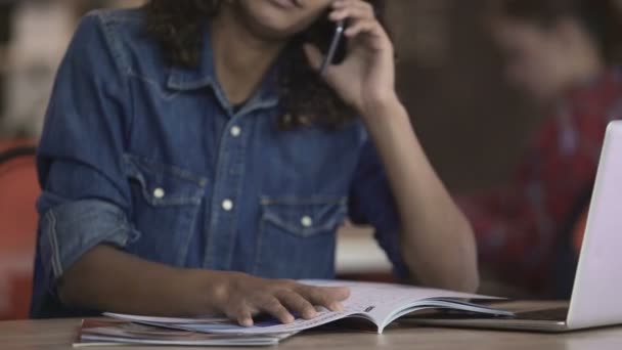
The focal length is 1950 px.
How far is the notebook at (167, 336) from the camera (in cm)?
184.3
